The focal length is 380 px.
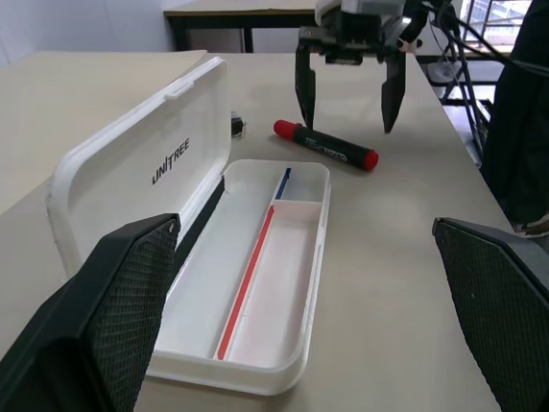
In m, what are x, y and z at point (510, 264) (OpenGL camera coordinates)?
(0.044, -0.011, -0.069)

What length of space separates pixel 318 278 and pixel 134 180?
0.401 ft

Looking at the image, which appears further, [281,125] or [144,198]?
[281,125]

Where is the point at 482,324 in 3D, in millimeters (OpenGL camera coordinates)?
(43, -24, -76)

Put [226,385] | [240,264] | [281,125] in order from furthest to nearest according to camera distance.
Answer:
[281,125], [240,264], [226,385]

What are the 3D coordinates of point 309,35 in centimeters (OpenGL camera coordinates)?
(3.0, 14.8, -32.3)

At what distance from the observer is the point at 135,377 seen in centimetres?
7.4

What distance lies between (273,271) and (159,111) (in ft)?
0.396

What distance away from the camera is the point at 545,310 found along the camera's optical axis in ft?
0.195

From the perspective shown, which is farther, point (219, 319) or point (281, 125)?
point (281, 125)

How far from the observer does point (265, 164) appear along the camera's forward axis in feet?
1.103

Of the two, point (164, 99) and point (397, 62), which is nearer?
point (164, 99)

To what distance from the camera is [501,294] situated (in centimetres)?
7.0

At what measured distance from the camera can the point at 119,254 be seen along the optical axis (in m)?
0.070

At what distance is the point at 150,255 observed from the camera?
0.267ft

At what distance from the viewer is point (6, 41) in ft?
2.336

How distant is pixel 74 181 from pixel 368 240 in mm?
196

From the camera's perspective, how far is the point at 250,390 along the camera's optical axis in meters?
0.175

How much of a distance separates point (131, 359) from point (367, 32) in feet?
0.971

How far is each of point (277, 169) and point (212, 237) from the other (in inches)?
3.69

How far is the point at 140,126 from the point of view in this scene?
177 mm

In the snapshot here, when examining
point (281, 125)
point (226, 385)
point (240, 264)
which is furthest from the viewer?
point (281, 125)

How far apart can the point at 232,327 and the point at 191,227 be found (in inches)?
3.17
